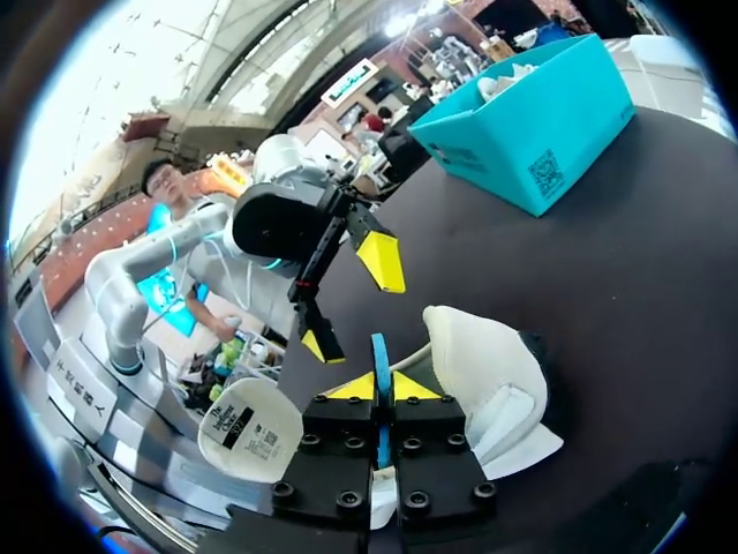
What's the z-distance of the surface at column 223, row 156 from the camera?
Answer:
The camera is 4090 mm from the surface at column 223, row 156.
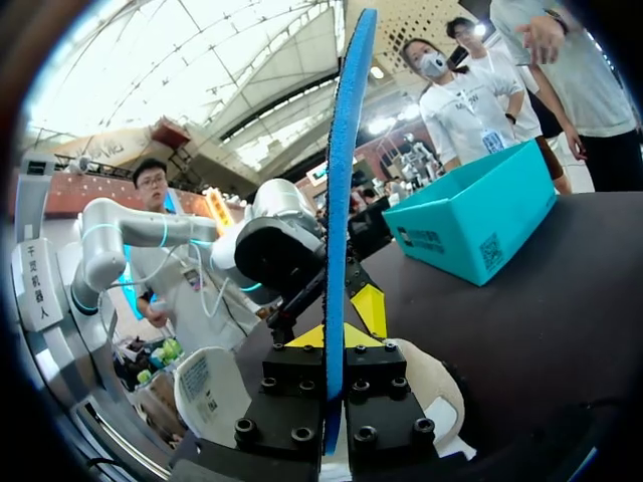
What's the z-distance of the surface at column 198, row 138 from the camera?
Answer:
The camera is 4429 mm from the surface at column 198, row 138.
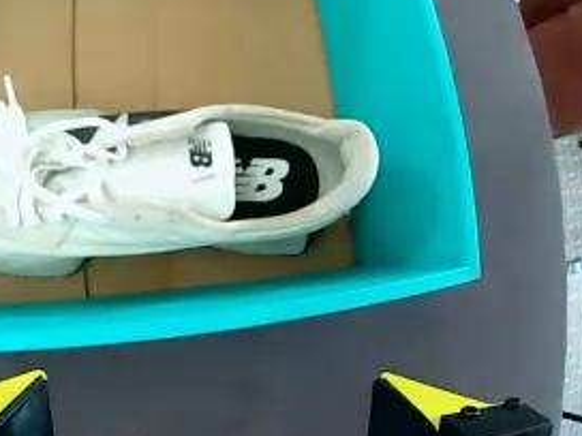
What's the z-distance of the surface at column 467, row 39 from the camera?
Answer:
The camera is 453 mm from the surface at column 467, row 39.
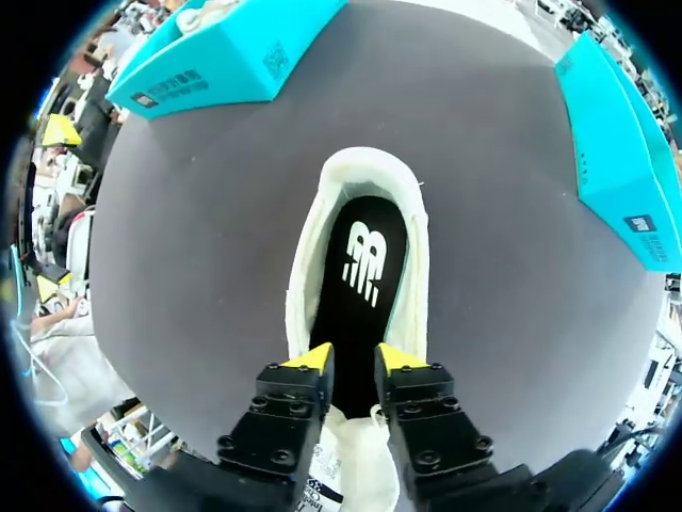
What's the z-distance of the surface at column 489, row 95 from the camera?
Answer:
The camera is 184 mm from the surface at column 489, row 95.
